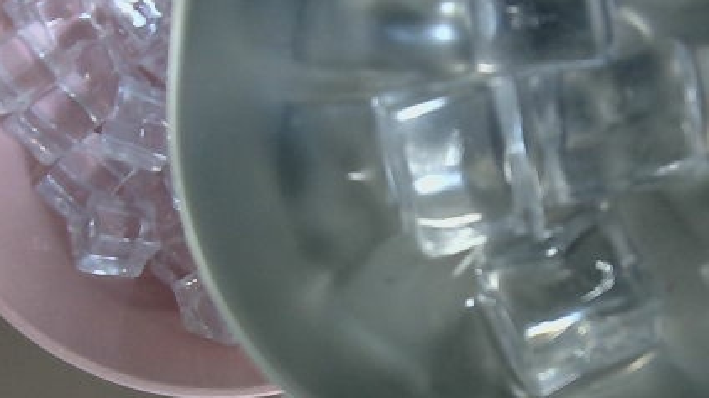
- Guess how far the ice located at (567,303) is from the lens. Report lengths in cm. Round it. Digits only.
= 11
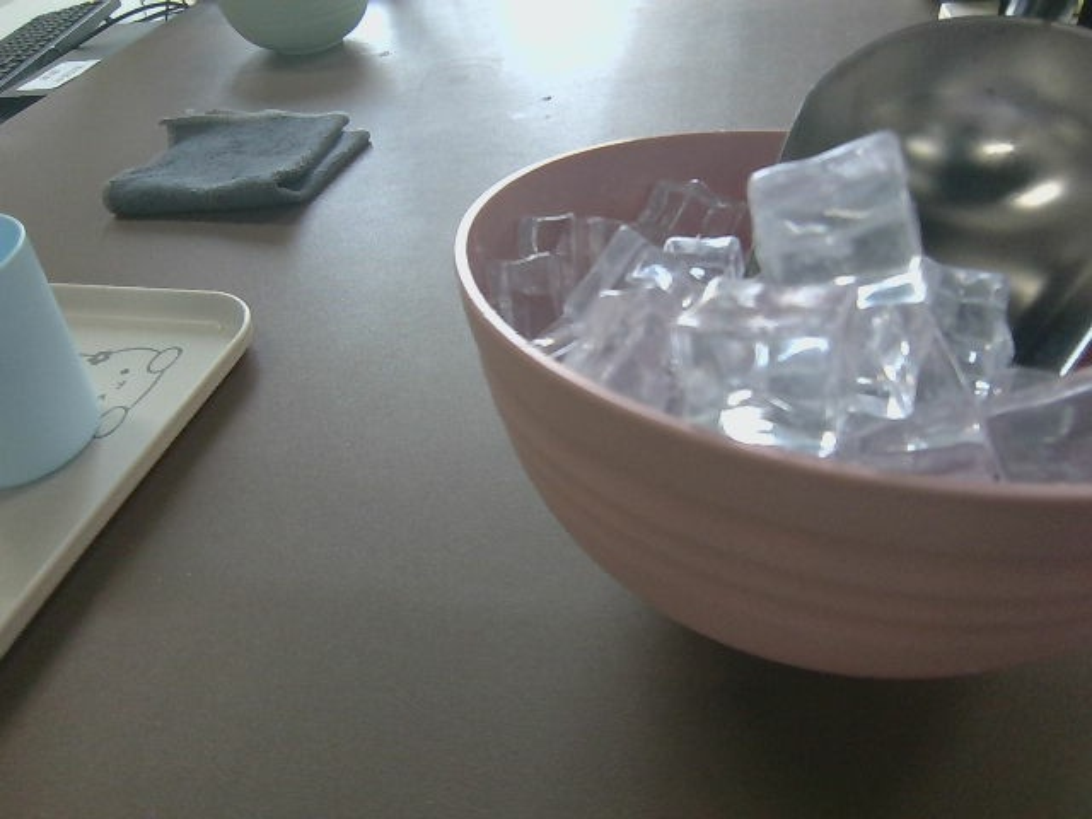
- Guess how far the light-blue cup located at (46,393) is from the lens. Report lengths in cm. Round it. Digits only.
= 30
